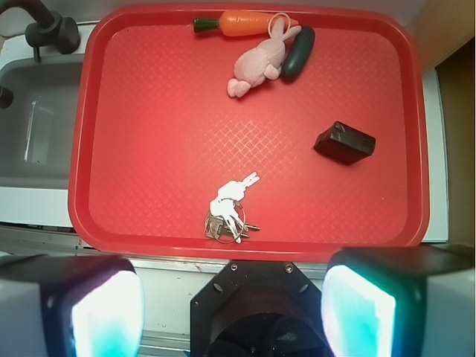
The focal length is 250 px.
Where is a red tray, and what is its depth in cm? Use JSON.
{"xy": [149, 186], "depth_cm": 31.2}
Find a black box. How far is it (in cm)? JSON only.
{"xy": [344, 143], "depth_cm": 27.2}
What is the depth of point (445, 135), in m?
0.317
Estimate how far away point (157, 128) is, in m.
0.319
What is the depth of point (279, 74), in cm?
28.9
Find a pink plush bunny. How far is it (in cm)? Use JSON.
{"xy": [259, 62], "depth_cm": 28.1}
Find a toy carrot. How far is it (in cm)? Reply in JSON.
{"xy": [242, 24], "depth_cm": 31.2}
